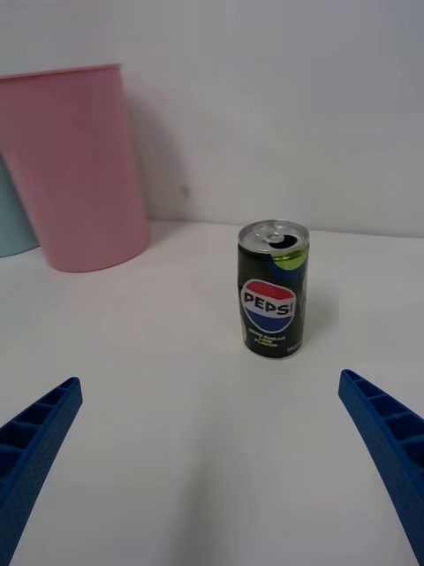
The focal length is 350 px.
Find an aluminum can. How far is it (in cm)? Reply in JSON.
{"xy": [274, 288], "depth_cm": 25.1}
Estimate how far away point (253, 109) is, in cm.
42.8
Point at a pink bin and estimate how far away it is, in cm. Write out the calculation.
Location: (80, 164)
Opposite edges: (53, 71), (90, 270)
Apparent size = √((90 - 53)² + (270 - 71)²) = 202 px
Real size ≈ 21.8 cm
Distance from the camera = focal length × real size / apparent size = 350 × 21.8 / 202 = 37.8 cm
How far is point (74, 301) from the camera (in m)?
0.391
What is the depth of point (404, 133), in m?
0.388
